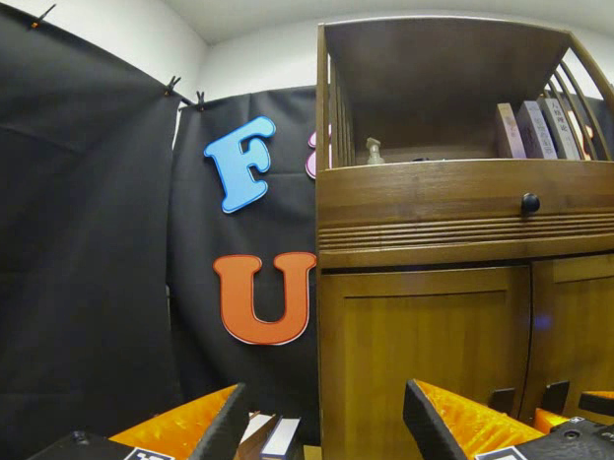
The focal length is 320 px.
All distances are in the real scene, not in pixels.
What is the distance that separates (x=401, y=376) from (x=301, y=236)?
2.152 ft

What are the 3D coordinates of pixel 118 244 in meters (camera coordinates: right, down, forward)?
(-0.564, 0.041, 0.822)

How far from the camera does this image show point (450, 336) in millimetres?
360

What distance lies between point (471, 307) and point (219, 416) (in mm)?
358

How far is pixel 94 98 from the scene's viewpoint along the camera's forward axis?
752 millimetres

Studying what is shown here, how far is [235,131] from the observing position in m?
1.15

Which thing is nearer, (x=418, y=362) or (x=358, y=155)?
(x=418, y=362)

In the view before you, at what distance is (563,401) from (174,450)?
1.682 feet

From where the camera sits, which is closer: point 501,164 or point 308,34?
point 501,164

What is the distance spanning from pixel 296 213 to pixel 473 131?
2.152ft

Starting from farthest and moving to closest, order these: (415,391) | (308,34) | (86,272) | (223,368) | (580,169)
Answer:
(308,34)
(223,368)
(86,272)
(580,169)
(415,391)

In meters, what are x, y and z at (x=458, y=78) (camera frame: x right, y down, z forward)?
(0.406, -0.489, 0.708)

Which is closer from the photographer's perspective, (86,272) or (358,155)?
(86,272)

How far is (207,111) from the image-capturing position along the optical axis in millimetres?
1205

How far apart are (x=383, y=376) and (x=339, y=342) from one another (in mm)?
83

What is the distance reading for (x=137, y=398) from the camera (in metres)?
0.74

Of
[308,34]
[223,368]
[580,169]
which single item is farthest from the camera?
[308,34]

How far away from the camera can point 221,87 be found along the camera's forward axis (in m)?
1.63

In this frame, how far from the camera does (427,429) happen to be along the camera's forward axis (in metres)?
0.10

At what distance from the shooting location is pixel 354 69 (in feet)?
2.42

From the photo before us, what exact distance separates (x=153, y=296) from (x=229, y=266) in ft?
0.90

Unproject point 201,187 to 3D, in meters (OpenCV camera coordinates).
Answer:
(-0.382, -0.176, 1.087)

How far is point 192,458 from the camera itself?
72 millimetres
